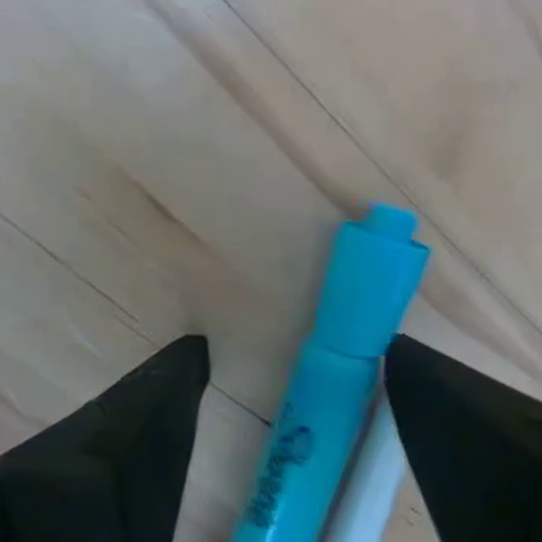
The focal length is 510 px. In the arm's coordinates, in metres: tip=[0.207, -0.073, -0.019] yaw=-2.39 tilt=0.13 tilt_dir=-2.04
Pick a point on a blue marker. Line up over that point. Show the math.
Blue marker: pixel (342, 370)
Where the gripper would land: (290, 350)
Gap right in the image ≈ 0.008 m
Gap up in the image ≈ 0.001 m
Image right, in the arm's axes = (cos(yaw), sin(yaw)) = (cos(-2.39), sin(-2.39)) = (-0.731, -0.683)
Image up, in the arm's axes = (-sin(yaw), cos(yaw)) = (0.683, -0.731)
Move = gap right · image right + gap up · image up = 0.008 · (-0.731, -0.683) + 0.001 · (0.683, -0.731) = (-0.005, -0.006) m
Goal = tip + move = (0.207, -0.073) + (-0.005, -0.006) = (0.202, -0.079) m
Length of the move = √((-0.005)² + (-0.006)²) = 0.008 m
Lined up before the move (within 0.02 m)? 0.008 < 0.02, so yes
